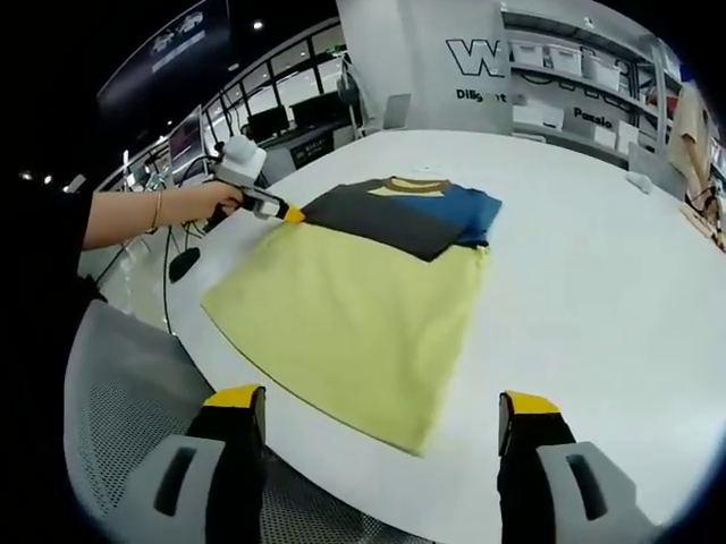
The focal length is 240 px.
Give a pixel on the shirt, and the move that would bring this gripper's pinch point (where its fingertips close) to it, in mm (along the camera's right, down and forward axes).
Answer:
(393,214), offset (16, -165, 237)

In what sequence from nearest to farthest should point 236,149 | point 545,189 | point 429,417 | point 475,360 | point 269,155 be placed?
1. point 429,417
2. point 475,360
3. point 236,149
4. point 545,189
5. point 269,155

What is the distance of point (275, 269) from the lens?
32.6 centimetres

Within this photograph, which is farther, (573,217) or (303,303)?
(573,217)

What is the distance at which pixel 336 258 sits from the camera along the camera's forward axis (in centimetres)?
31.3

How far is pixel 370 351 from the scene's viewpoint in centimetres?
20.7

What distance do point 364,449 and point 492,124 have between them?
2.765m

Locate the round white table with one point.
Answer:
[590,262]

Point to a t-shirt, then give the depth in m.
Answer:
(352, 306), 0.248 m

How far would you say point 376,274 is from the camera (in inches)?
10.89

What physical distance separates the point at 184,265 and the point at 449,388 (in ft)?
1.795

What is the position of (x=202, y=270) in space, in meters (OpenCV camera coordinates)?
(-0.346, -0.028, 0.388)

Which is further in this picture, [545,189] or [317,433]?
[545,189]

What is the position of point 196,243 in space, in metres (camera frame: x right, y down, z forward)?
(-0.481, -0.111, 0.506)

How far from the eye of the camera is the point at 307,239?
364 mm

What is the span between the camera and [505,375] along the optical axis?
6.52 inches

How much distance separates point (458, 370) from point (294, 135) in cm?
253.4

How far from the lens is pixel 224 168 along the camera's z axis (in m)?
0.269

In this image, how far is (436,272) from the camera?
26.1 cm

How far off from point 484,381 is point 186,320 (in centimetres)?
40.8
